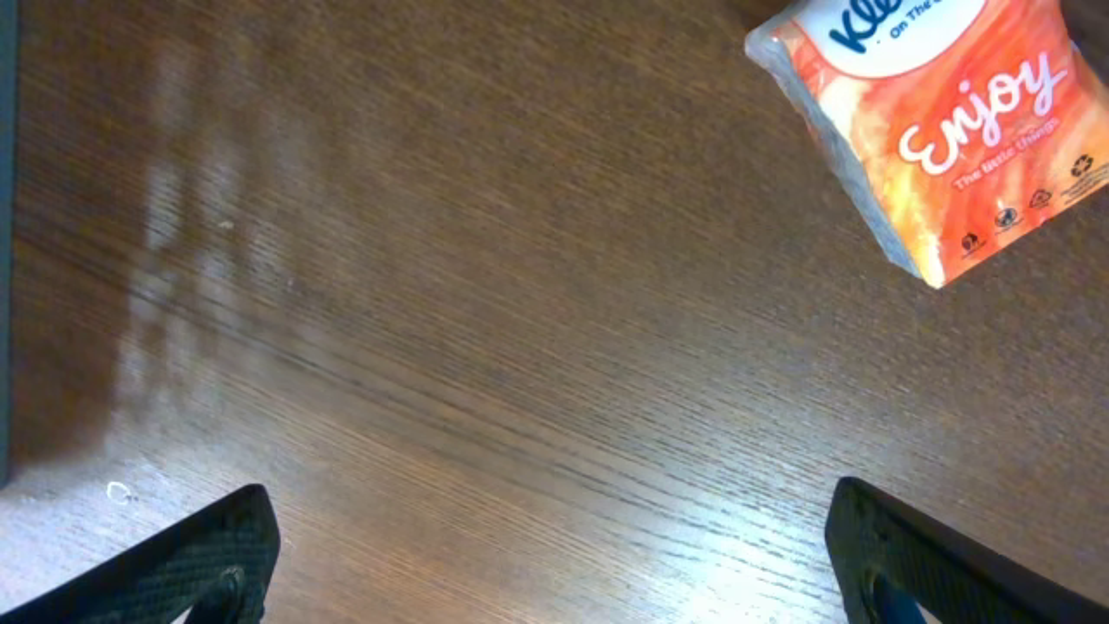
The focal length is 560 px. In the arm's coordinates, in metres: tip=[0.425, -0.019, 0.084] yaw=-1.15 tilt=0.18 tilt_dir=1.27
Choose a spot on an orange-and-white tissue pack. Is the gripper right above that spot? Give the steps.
Orange-and-white tissue pack: pixel (945, 89)
Where the gripper would land: (592, 325)
Gap right in the picture ≈ 0.074 m
Gap up in the picture ≈ 0.070 m
Picture right, in the arm's axes = (cos(yaw), sin(yaw)) = (cos(-1.15), sin(-1.15)) = (0.408, -0.913)
Picture up, in the arm's axes = (-sin(yaw), cos(yaw)) = (0.913, 0.408)
Move = gap right × picture right + gap up × picture up = 0.074 × (0.408, -0.913) + 0.070 × (0.913, 0.408) = (0.094, -0.039) m
New position = tip + move = (0.425, -0.019) + (0.094, -0.039) = (0.519, -0.058) m
Length of the move = √(0.094² + (-0.039)²) = 0.102 m
Lined up (within 0.02 m)? 0.102 ≥ 0.02, so no
